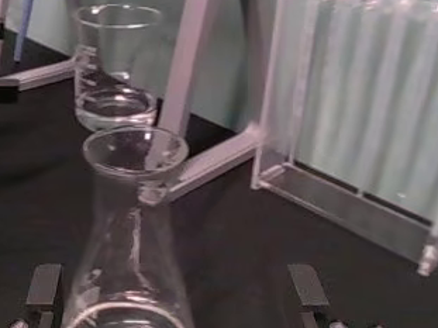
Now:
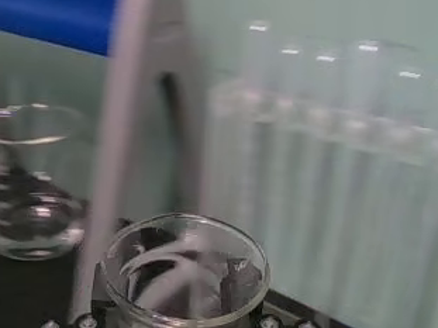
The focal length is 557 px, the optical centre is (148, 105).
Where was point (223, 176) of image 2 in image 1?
[286, 54]
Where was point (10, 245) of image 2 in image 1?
[96, 120]
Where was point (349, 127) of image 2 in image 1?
[399, 7]
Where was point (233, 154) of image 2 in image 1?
[296, 35]
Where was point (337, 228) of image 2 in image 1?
[383, 108]
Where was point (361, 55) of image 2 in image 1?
out of view
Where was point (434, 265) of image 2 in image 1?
out of view
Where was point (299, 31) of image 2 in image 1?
out of view
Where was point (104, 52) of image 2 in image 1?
out of view
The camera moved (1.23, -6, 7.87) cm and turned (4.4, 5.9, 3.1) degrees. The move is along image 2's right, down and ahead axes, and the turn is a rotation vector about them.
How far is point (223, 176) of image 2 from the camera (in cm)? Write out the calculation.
In image 1: (286, 54)
Lens distortion: small
Without the rotation = (286, 54) rotated by (-4.4, -5.9, -3.1) degrees = (224, 92)
Shift in y = 92 - 176 = -84 px
Pixels from centre = 92 - 105 = -13 px
Depth = (focal length · move down - pixels from centre · move ahead) / shift = (557 · (-6) - (-13) · 7.87) / (-84) = (-3342 - (-102.31)) / (-84) = -3239.69 / (-84) = 38.6 cm
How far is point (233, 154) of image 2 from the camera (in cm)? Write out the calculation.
In image 1: (296, 35)
Lens distortion: small
Without the rotation = (296, 35) rotated by (-4.4, -5.9, -3.1) degrees = (232, 73)
Shift in y = 73 - 154 = -81 px
Pixels from centre = 73 - 105 = -32 px
Depth = (focal length · move down - pixels from centre · move ahead) / shift = (557 · (-6) - (-32) · 7.87) / (-81) = (-3342 - (-251.84)) / (-81) = -3090.16 / (-81) = 38.2 cm
